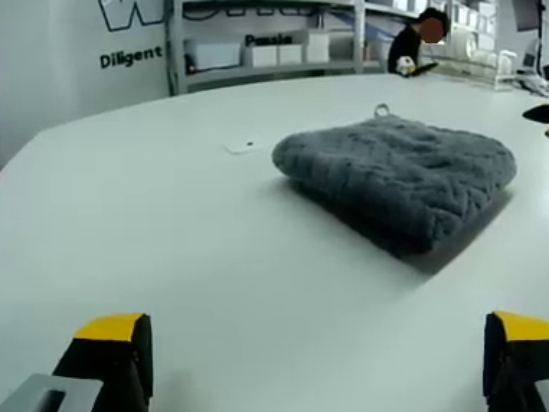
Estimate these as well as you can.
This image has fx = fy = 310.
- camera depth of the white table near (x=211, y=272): 8 inches
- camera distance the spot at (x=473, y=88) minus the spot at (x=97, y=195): 24 inches
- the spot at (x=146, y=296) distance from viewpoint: 7 inches
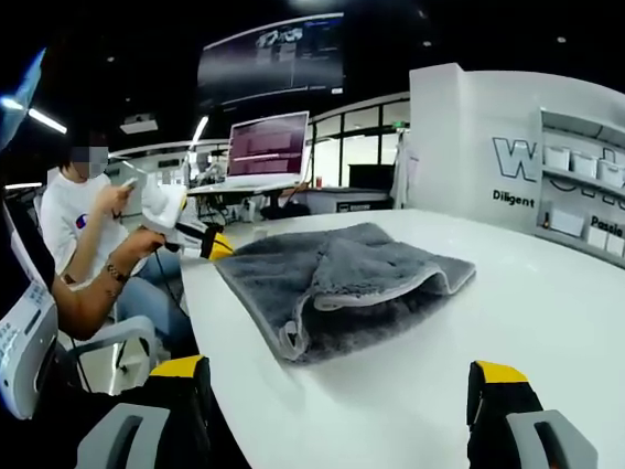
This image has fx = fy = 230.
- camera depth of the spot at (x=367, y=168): 149 inches
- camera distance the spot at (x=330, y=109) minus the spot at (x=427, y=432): 182 inches
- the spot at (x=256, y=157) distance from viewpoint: 31 inches
